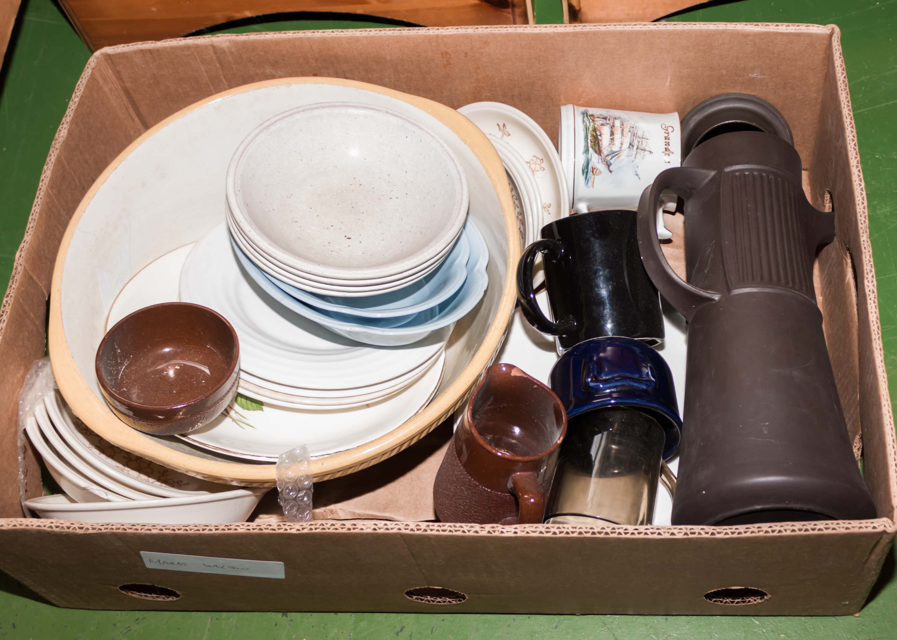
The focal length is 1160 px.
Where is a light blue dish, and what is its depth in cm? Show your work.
Location: (410, 322)
Opposite edges: (270, 295), (482, 295)
Size in pixels = 482 - 270 = 212 px
Real size ≈ 13.6 cm
Depth = focal length * real size / size in pixels = 1160 * 13.6 / 212 = 74.4 cm
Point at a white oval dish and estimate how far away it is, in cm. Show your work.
Location: (154, 509)
Opposite edges: (25, 505), (255, 507)
Size in pixels = sqrt((255 - 25)^2 + (507 - 505)^2) = 230 px
Real size ≈ 14.3 cm
Depth = focal length * real size / size in pixels = 1160 * 14.3 / 230 = 72.1 cm
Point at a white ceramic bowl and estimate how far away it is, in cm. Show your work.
Location: (199, 204)
Opposite edges: (55, 272), (518, 236)
Size in pixels = sqrt((518 - 55)^2 + (272 - 236)^2) = 464 px
Real size ≈ 32.0 cm
Depth = focal length * real size / size in pixels = 1160 * 32.0 / 464 = 80.0 cm
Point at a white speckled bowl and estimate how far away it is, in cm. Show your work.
Location: (347, 192)
Opposite edges: (227, 180), (467, 203)
Size in pixels = sqrt((467 - 227)^2 + (203 - 180)^2) = 241 px
Real size ≈ 16.4 cm
Depth = focal length * real size / size in pixels = 1160 * 16.4 / 241 = 78.9 cm
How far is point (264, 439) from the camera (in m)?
0.763
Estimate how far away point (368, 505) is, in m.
0.827
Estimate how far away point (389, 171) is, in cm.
79.9
